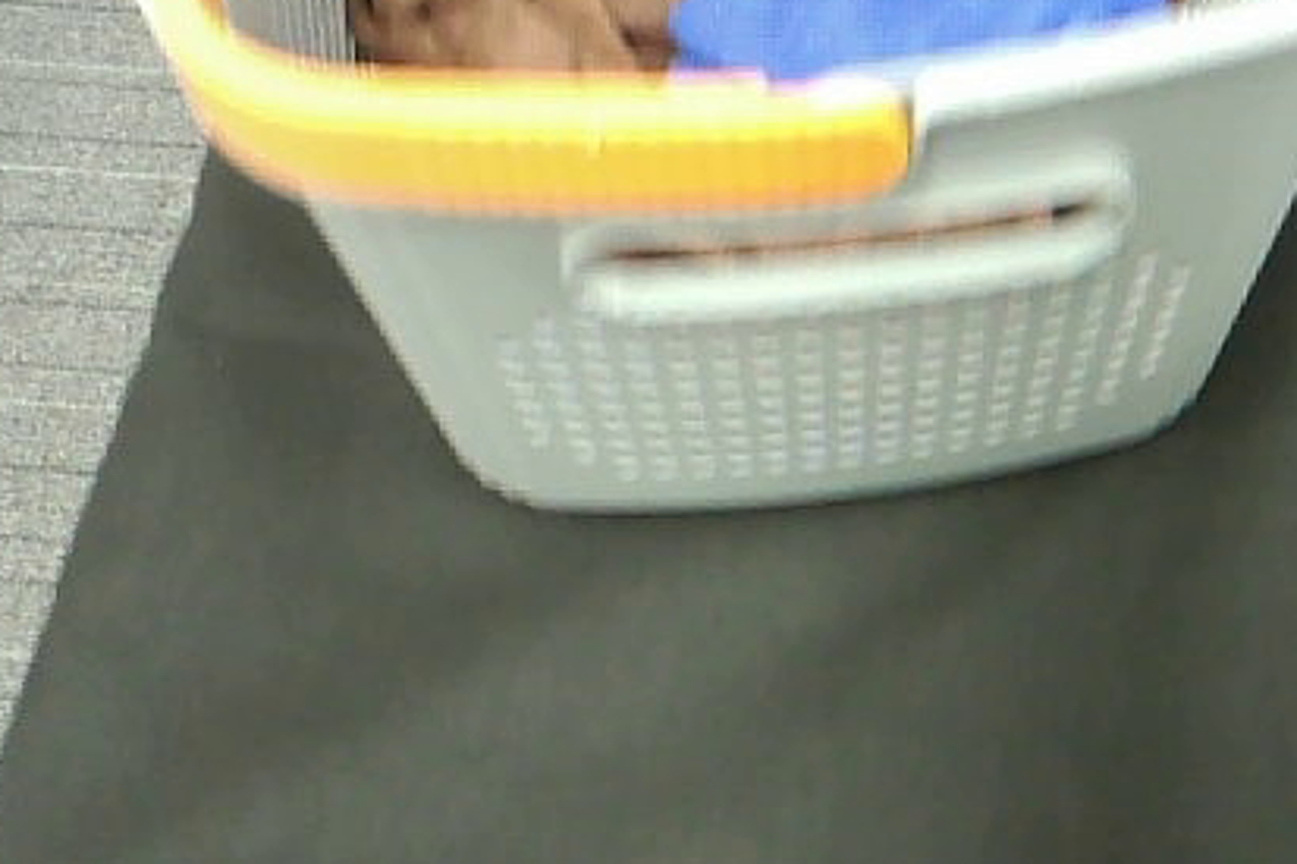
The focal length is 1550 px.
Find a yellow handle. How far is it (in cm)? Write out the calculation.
Position in the image: (463, 139)
Opposite edges: (156, 23), (824, 200)
Size in the image = sqrt((824 - 156)^2 + (200 - 23)^2) = 691 px
True size: about 12.6 cm
Distance = focal length * true size / size in the image = 1550 * 12.6 / 691 = 28.3 cm
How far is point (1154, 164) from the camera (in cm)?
32.3
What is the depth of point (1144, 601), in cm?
44.8
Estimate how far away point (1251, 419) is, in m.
0.472
